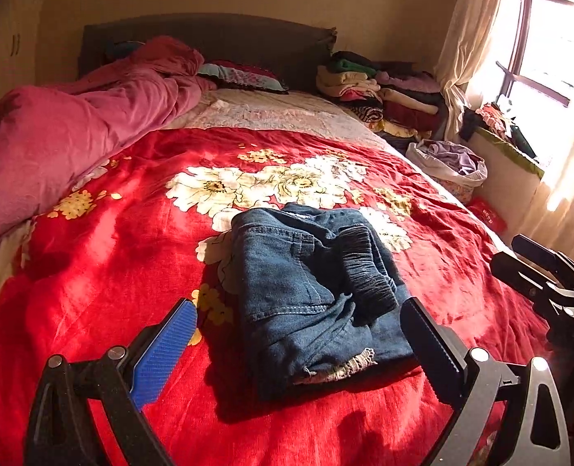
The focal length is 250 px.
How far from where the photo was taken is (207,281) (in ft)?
0.792

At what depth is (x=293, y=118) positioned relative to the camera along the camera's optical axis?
922 millimetres

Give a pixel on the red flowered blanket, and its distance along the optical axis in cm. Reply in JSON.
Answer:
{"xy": [91, 258], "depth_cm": 21.9}

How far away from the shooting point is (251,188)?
1.312 feet

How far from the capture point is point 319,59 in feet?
5.545

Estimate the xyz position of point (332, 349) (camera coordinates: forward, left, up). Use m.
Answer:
(0.163, -0.032, -0.082)

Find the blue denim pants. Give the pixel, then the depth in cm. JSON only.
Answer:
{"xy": [318, 294], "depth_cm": 21.0}

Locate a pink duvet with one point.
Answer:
(71, 134)

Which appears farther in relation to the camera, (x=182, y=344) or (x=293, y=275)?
(x=293, y=275)

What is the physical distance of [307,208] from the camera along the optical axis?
0.350 metres

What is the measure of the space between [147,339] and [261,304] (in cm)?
12.9

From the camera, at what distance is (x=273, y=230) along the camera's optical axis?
0.842 ft

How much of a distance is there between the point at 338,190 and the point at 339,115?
0.917m

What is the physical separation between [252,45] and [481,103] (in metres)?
1.963

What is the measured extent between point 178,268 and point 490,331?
0.405 metres

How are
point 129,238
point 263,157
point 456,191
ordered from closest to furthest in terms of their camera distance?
point 129,238 → point 263,157 → point 456,191

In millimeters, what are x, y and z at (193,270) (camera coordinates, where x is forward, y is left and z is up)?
(247, 96, -39)

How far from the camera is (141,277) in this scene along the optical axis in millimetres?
229

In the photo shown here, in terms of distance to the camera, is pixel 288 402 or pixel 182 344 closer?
pixel 182 344

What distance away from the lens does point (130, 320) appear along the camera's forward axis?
191 millimetres
